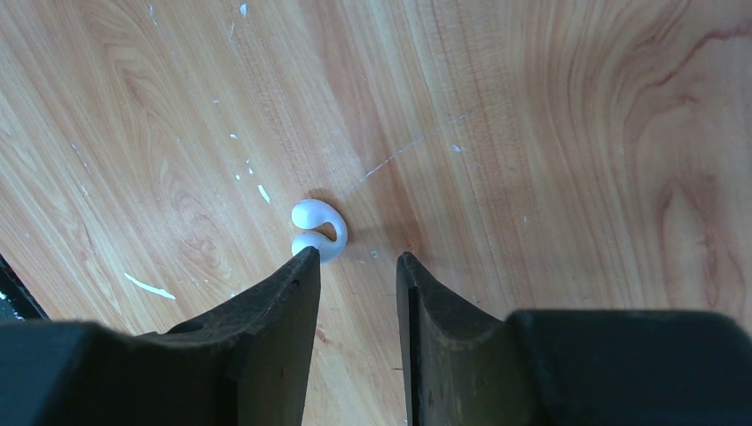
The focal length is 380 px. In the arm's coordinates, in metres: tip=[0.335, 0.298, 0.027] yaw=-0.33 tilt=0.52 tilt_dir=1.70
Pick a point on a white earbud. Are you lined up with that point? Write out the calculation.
White earbud: at (314, 212)
Going straight down, the gripper lands at: (365, 242)
Gap right in the picture ≈ -0.020 m
Gap up in the picture ≈ 0.013 m
Picture right, in the arm's axes = (cos(yaw), sin(yaw)) = (cos(-0.33), sin(-0.33)) = (0.946, -0.324)
Picture up, in the arm's axes = (-sin(yaw), cos(yaw)) = (0.324, 0.946)
Move = gap right × picture right + gap up × picture up = -0.020 × (0.946, -0.324) + 0.013 × (0.324, 0.946) = (-0.015, 0.019) m
Target = tip + move = (0.335, 0.298) + (-0.015, 0.019) = (0.320, 0.317) m
Length of the move = √((-0.015)² + 0.019²) = 0.024 m
Lined up (within 0.02 m)? 0.024 ≥ 0.02, so no
